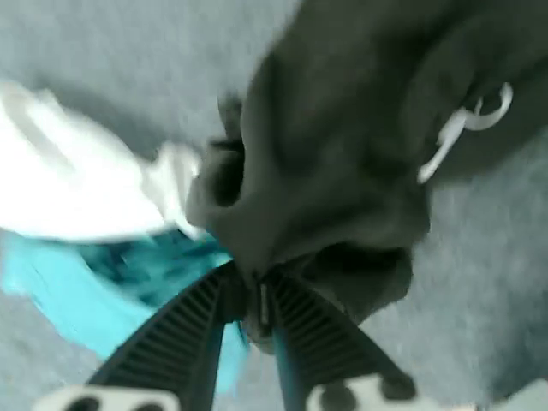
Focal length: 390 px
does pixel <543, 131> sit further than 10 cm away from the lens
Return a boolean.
True
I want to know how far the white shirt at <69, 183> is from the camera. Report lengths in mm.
261 mm, roughly.
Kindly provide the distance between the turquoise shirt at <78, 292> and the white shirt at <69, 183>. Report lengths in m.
My estimate is 0.073 m.
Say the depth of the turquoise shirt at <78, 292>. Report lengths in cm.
It's roughly 25.7 cm from the lens.
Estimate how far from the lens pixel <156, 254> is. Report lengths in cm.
Roughly 26.5 cm.
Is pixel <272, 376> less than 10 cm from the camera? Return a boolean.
False
